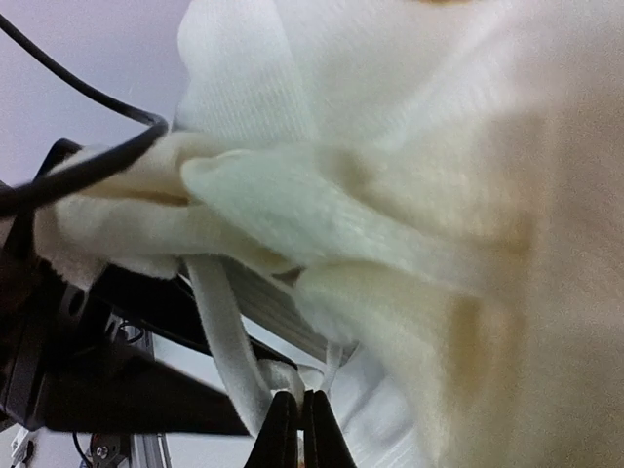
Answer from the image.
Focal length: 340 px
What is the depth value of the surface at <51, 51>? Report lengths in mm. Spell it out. three hundred seven millimetres
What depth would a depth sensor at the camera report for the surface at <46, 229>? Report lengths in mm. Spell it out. seventy-three millimetres
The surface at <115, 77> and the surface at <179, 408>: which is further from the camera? the surface at <115, 77>
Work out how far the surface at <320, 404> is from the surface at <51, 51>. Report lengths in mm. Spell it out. four hundred ninety-seven millimetres
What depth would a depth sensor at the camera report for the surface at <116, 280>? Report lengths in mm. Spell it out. eighty-eight millimetres
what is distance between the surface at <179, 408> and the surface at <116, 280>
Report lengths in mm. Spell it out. forty-three millimetres
